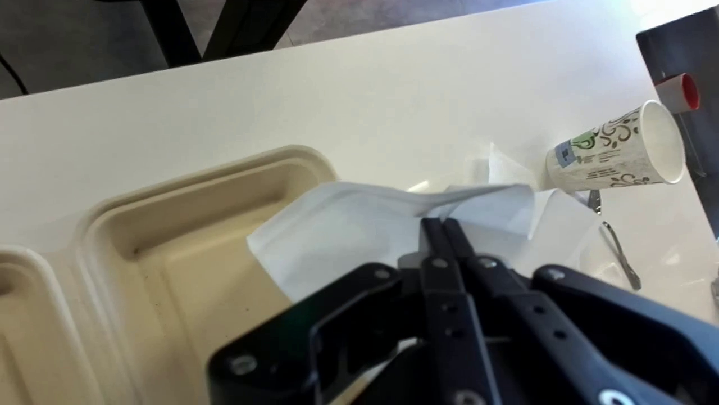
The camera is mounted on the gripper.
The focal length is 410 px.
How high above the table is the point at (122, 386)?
40 millimetres
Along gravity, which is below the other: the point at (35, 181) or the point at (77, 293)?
The point at (35, 181)
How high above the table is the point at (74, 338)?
41 millimetres
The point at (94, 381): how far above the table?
41 millimetres
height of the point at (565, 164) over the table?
24 millimetres
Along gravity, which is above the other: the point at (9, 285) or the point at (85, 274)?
The point at (85, 274)
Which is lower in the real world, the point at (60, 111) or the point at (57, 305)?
The point at (60, 111)
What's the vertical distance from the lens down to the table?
293 millimetres
